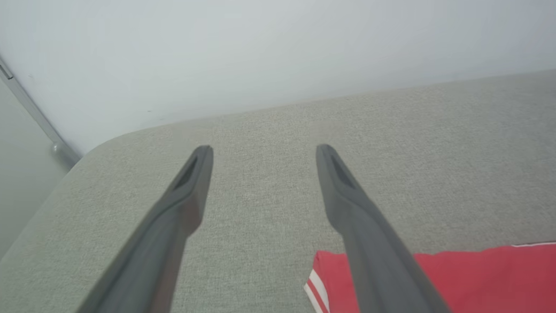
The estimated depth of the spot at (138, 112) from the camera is 26.5 inches.
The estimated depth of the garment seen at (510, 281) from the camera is 7.5 inches.
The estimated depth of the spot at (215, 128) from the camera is 16.8 inches.
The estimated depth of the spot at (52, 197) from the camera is 14.8 inches.
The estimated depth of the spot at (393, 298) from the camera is 2.3 inches.
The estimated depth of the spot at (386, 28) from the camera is 21.4 inches.
